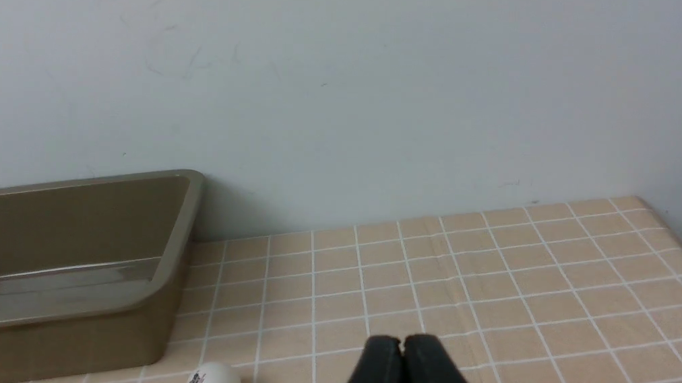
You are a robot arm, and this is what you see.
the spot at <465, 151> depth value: 652 mm
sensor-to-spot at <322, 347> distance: 519 mm
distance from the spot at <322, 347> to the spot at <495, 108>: 302 mm
